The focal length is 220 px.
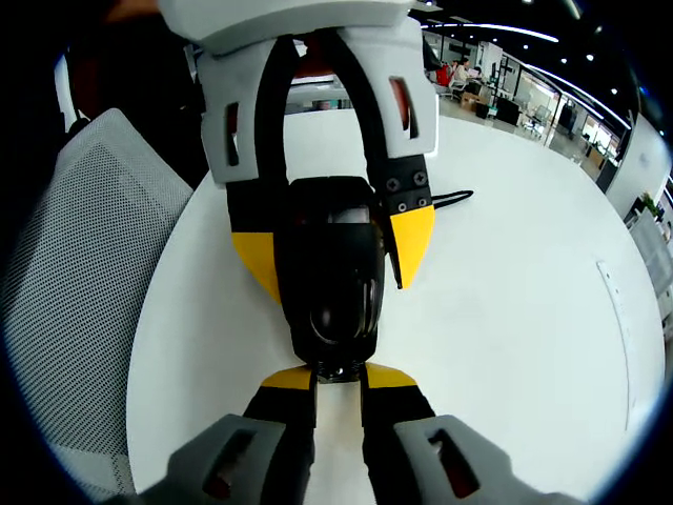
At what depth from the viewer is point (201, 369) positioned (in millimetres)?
117

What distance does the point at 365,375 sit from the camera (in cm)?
9.3

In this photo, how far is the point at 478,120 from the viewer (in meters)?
2.557

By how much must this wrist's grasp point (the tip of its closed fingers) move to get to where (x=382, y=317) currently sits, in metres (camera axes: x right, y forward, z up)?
(0.024, 0.015, 0.025)

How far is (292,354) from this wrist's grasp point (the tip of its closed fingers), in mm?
34

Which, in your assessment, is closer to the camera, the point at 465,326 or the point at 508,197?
the point at 465,326

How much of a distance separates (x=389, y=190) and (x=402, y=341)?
0.093m

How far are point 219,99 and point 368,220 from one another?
0.082m

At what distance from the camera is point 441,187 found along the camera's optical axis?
0.224 metres

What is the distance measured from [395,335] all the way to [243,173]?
0.407 ft

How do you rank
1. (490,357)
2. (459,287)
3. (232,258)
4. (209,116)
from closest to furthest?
(209,116) < (490,357) < (459,287) < (232,258)

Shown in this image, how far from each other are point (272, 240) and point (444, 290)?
0.124 meters

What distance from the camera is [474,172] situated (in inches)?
9.90

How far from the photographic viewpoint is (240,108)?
6.6 centimetres

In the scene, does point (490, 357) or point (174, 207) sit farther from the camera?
point (174, 207)

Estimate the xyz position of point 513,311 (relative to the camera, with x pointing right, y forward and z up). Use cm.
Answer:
(13.9, 13.5, -4.1)

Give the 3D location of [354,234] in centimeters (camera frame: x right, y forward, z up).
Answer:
(0.5, 8.0, 1.0)

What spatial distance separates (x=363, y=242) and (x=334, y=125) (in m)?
0.345

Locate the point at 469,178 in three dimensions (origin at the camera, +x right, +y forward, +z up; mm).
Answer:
(168, 240, 107)

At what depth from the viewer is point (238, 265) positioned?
6.62 inches

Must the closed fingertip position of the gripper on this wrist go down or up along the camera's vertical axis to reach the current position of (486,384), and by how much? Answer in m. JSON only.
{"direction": "down", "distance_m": 0.020}

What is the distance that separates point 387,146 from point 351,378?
11.5 centimetres

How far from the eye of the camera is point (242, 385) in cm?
11.4

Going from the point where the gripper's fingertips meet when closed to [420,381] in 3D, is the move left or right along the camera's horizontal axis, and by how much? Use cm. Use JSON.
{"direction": "right", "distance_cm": 4.4}

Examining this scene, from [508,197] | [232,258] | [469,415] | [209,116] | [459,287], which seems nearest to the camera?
[209,116]

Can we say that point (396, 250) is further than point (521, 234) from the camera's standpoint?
No

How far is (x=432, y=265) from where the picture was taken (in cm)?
16.3
